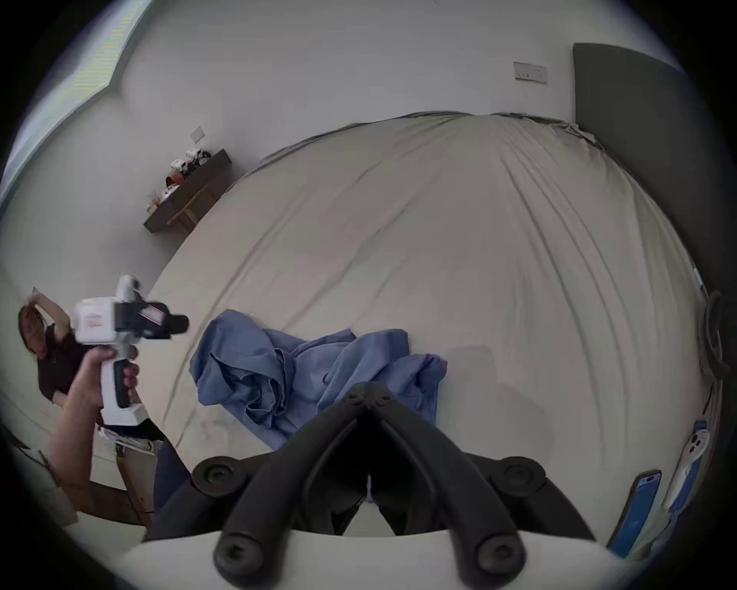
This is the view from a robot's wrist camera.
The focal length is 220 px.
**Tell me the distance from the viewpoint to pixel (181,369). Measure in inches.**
13.6

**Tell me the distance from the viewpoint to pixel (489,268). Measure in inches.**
10.8

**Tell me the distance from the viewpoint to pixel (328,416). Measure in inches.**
3.0

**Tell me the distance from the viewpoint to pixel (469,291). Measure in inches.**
10.4

